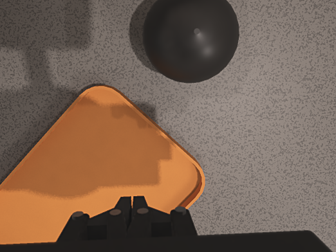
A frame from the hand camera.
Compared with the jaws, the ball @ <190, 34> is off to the right.
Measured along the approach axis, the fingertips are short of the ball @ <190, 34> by 0.7 in.
